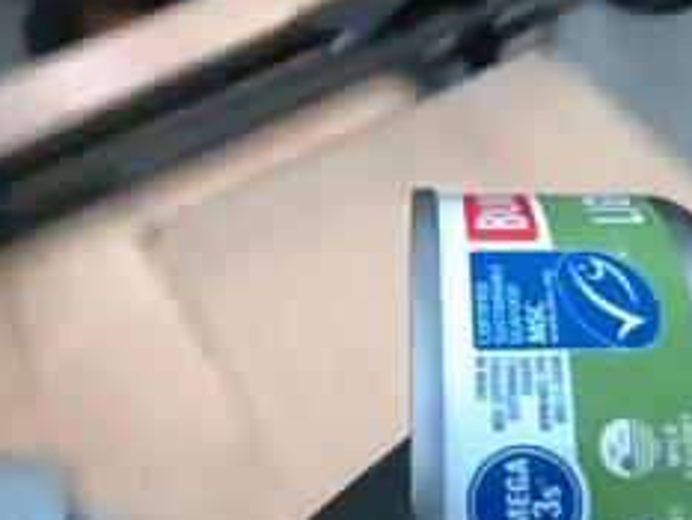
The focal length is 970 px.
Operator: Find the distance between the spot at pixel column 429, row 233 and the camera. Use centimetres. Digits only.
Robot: 10.2
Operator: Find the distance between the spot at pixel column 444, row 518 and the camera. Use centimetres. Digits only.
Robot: 8.3
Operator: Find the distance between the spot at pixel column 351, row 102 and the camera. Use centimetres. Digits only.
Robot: 69.5
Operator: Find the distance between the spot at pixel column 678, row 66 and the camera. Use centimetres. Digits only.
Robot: 198.0
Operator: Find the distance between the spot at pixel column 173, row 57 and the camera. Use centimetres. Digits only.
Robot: 76.5
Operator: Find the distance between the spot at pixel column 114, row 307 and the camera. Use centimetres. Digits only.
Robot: 61.2
